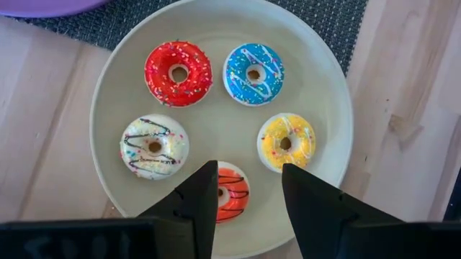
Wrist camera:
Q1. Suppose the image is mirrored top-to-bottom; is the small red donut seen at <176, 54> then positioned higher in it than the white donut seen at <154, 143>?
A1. no

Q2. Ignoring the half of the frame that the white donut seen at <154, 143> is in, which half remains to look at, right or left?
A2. right

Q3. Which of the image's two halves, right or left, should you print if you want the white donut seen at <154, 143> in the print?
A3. left

